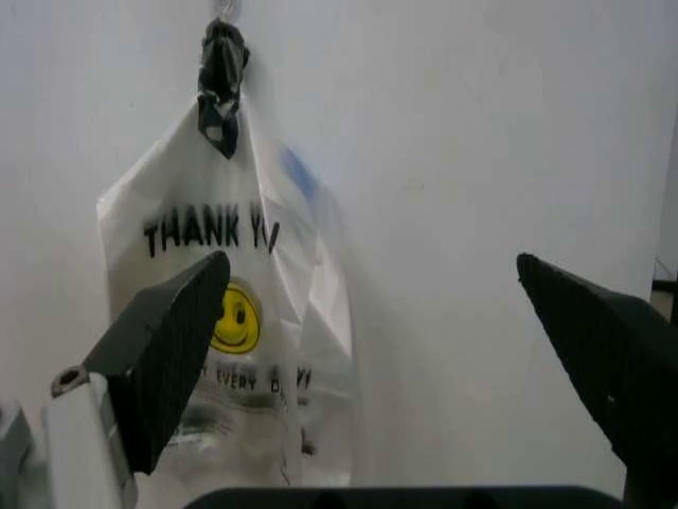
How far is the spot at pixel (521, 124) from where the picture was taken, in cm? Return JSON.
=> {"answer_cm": 37.9}
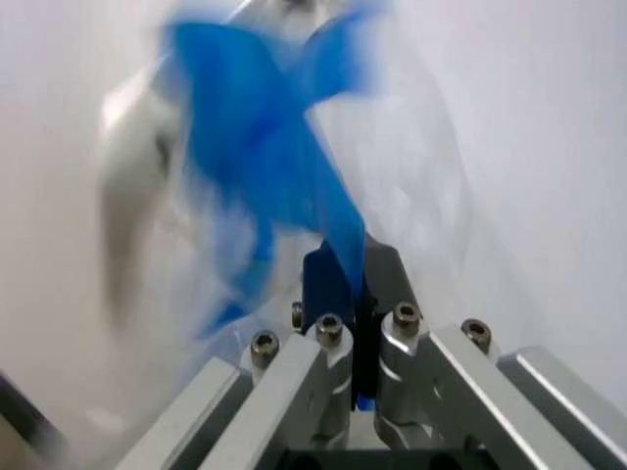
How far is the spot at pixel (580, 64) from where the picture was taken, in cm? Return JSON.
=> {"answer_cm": 19.6}
